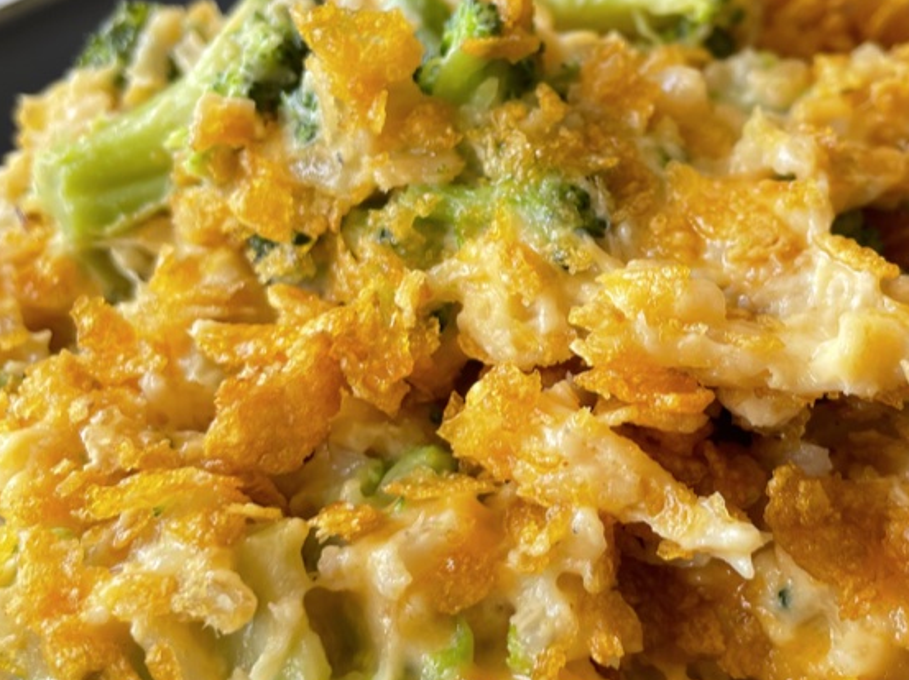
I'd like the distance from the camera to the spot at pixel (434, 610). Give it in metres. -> 0.234
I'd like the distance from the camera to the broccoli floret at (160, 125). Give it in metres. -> 0.273
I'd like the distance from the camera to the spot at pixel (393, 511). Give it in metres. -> 0.239
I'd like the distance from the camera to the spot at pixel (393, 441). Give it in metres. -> 0.249
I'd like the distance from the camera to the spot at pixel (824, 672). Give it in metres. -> 0.239
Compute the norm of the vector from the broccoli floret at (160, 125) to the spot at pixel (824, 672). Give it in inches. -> 4.4
